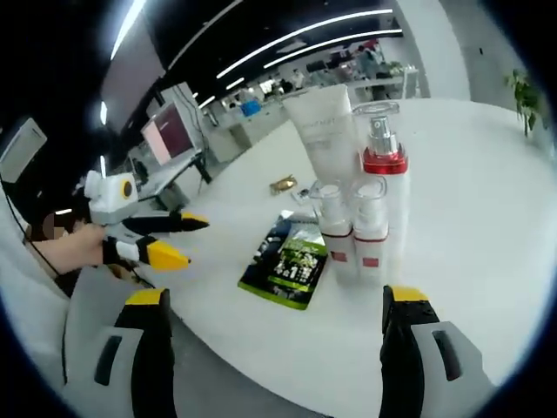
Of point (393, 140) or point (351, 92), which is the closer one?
point (393, 140)

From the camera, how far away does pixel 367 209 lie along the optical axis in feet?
0.384

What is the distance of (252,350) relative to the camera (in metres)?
0.163

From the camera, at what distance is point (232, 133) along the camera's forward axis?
335.3 cm

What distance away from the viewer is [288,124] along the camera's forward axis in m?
1.007

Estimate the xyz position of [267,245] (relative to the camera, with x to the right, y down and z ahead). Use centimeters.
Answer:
(-1.3, 5.7, 28.9)

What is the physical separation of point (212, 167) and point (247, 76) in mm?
2485

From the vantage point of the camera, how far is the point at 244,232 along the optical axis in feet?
1.152

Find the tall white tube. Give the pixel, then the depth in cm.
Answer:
[324,135], 14.3 cm

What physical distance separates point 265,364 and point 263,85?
481.6cm

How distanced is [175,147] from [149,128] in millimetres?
206

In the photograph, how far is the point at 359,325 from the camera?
14.4cm

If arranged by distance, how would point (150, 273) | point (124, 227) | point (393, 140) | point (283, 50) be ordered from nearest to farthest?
point (393, 140)
point (124, 227)
point (150, 273)
point (283, 50)

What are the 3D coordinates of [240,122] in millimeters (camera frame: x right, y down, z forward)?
(-592, -1477, 2849)

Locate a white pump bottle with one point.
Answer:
[388, 196]

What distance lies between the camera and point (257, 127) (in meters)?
2.734

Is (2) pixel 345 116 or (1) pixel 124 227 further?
(1) pixel 124 227

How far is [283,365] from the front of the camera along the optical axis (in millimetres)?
139

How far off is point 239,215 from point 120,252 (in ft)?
0.894
